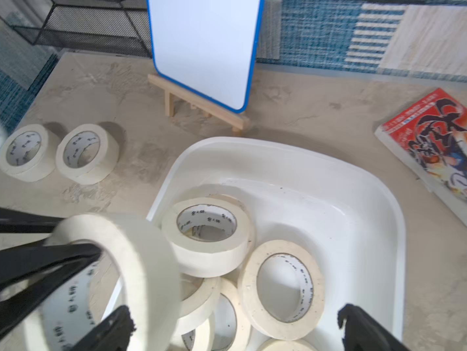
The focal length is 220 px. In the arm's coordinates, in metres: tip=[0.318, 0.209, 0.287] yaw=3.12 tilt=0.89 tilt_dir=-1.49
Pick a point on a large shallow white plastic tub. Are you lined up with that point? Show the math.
Large shallow white plastic tub: at (314, 201)
Going straight down, the gripper lands at: (257, 308)
Error right in the picture ≈ 0.102 m
Error up in the picture ≈ 0.157 m
Picture right, in the arm's axes = (cos(yaw), sin(yaw)) = (cos(3.12), sin(3.12)) = (-1.000, 0.022)
Picture up, in the arm's axes = (-sin(yaw), cos(yaw)) = (-0.022, -1.000)
Move = error right × picture right + error up × picture up = 0.102 × (-1.000, 0.022) + 0.157 × (-0.022, -1.000) = (-0.105, -0.155) m
Goal = tip + move = (0.318, 0.209) + (-0.105, -0.155) = (0.213, 0.054) m
Length of the move = √((-0.105)² + (-0.155)²) = 0.187 m
Lined up (within 0.02 m)? 0.187 ≥ 0.02, so no
